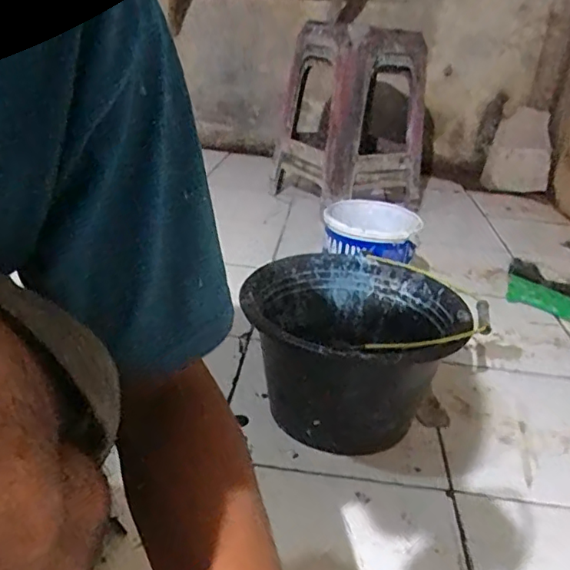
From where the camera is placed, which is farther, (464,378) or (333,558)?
(464,378)

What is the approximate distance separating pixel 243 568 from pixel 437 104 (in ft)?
7.573

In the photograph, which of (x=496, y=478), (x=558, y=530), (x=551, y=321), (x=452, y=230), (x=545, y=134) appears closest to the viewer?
(x=558, y=530)

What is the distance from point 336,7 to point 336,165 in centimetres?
91.5

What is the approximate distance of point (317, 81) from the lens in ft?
7.584

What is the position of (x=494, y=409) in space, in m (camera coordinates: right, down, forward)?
(0.321, 0.190, 0.865)

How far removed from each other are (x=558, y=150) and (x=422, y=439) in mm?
1839

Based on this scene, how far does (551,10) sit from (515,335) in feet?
5.754

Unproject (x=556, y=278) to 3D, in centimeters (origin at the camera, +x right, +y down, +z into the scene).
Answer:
(64.1, -1.5, 133.0)

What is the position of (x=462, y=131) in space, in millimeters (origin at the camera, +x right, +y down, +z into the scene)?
(734, -632, 2326)

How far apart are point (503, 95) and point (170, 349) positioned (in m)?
2.269

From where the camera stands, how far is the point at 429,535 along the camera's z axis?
62.7cm

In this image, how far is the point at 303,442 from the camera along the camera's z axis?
30.08 inches

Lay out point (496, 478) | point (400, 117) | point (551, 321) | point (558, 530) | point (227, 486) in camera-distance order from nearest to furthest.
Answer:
point (227, 486) → point (558, 530) → point (496, 478) → point (551, 321) → point (400, 117)

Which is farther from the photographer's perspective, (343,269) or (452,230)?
(452,230)

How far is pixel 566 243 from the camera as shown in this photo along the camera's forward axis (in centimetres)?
167.0

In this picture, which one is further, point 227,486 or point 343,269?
point 343,269

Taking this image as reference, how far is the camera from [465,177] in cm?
225.5

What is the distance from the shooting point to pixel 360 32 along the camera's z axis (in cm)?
147.0

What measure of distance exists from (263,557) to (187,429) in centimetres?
8.5

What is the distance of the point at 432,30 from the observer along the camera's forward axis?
2.096 m

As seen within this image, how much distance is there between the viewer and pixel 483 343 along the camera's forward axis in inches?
40.39

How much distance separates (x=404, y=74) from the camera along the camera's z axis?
5.159 ft
